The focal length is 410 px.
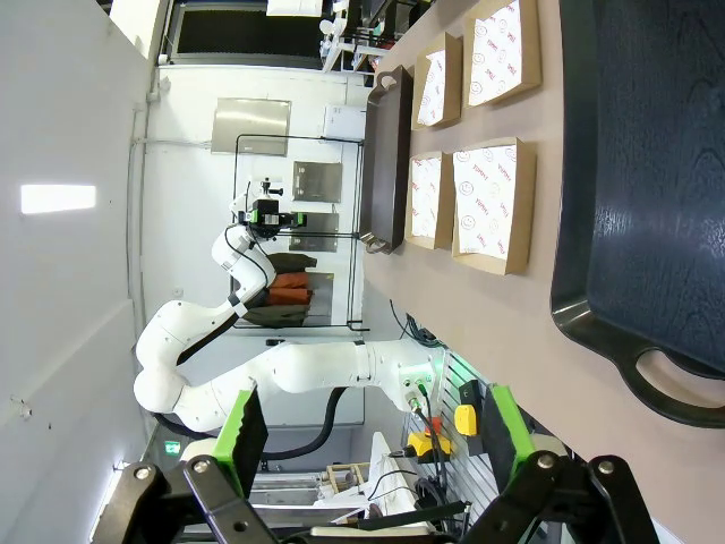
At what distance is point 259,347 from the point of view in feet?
14.02

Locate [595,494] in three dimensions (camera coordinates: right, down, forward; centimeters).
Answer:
(6.1, 5.6, 8.6)

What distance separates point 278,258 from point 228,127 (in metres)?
1.49

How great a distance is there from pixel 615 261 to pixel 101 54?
3.60 m

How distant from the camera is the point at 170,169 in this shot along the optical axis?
3860 millimetres

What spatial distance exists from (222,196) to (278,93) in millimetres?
1243

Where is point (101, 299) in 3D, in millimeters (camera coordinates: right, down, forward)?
(-2219, 156, 2989)

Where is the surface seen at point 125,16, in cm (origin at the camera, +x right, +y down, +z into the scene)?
(-247.4, -274.7, 310.6)

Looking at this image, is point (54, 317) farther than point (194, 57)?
No

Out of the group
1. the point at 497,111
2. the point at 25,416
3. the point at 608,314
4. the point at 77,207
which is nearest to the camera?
the point at 608,314

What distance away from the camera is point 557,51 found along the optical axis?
0.34 m

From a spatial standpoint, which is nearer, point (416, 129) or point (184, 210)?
point (416, 129)

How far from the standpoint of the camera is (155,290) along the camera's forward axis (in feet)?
13.12

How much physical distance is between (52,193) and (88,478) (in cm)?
213.5

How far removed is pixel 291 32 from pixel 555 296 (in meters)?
4.70

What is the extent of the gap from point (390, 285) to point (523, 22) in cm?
60.6

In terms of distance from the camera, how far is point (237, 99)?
390.4cm

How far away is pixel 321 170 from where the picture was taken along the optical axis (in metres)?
4.21

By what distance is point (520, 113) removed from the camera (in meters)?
0.41

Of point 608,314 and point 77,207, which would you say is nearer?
point 608,314

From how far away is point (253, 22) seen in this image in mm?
3868

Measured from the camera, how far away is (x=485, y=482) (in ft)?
2.34

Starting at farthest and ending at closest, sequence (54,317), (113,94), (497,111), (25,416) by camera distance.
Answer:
(113,94) → (54,317) → (25,416) → (497,111)
